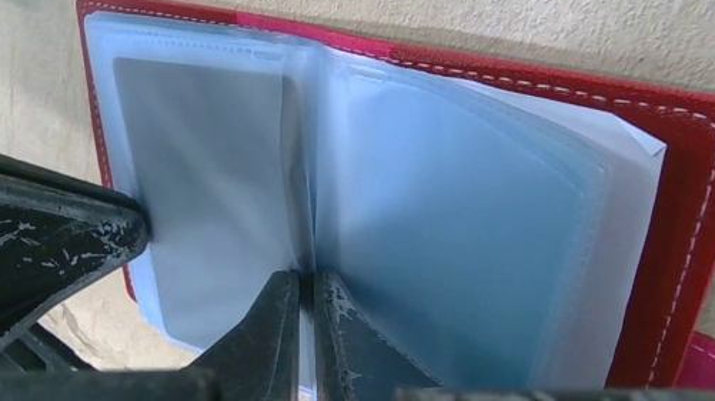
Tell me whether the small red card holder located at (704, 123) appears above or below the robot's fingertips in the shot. above
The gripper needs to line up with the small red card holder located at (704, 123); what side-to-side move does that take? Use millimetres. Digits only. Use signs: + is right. 59
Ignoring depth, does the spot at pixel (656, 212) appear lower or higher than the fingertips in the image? higher
